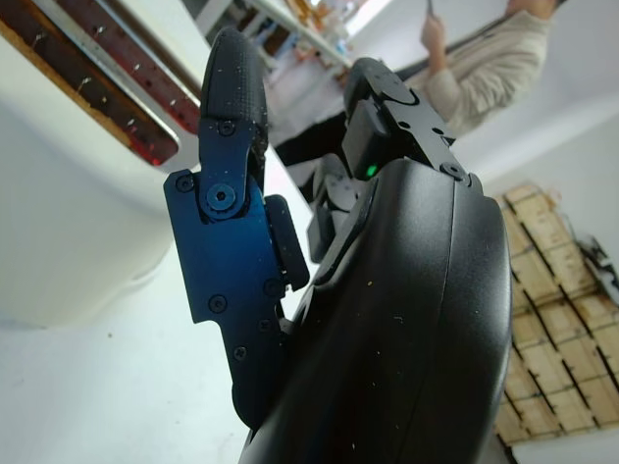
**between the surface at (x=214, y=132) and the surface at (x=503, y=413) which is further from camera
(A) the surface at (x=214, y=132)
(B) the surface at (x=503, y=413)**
B

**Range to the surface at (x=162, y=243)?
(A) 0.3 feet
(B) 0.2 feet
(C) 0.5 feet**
C

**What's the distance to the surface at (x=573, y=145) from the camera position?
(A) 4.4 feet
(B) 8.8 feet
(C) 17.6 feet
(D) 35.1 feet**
B

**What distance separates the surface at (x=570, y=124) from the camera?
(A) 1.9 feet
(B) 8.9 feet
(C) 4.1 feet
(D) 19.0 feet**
B

